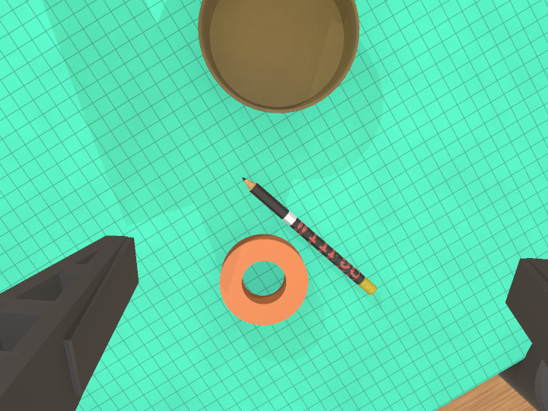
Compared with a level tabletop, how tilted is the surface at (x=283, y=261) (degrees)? 0
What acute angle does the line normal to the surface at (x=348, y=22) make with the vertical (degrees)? 77
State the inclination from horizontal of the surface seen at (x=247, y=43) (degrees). 0
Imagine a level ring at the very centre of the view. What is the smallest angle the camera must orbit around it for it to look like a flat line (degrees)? 82
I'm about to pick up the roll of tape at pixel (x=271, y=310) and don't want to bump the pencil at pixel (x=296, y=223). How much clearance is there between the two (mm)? 10
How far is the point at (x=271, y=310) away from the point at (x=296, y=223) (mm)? 65
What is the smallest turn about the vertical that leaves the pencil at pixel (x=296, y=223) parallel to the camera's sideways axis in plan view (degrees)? 41
